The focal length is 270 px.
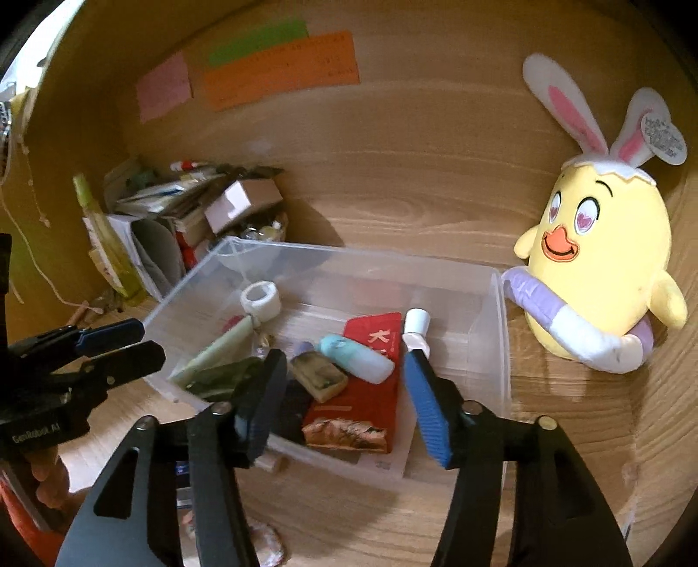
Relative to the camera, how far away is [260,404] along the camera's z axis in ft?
0.26

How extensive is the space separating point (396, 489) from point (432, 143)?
30.3cm

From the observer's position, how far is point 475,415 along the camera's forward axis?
0.07 m

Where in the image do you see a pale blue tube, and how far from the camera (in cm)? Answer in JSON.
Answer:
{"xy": [358, 356], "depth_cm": 18.9}

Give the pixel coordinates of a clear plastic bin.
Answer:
(502, 349)

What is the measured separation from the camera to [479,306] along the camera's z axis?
0.681 feet

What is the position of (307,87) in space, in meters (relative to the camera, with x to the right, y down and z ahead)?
(-0.040, -0.220, 0.232)

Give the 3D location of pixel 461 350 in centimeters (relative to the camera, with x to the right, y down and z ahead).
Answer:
(10.3, 5.4, 21.8)

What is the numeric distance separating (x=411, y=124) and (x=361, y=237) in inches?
6.16

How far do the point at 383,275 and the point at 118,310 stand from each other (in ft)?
1.30

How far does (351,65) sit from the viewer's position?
0.20m

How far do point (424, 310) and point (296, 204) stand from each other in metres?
0.22

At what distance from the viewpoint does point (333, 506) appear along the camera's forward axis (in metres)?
0.14

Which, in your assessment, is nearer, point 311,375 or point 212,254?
point 311,375

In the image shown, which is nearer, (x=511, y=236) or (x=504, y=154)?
(x=504, y=154)

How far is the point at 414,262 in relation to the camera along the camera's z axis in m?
0.20

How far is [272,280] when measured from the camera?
0.27 metres

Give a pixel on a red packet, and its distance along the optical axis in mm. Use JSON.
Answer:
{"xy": [371, 393], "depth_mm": 168}

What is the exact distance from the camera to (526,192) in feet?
0.75
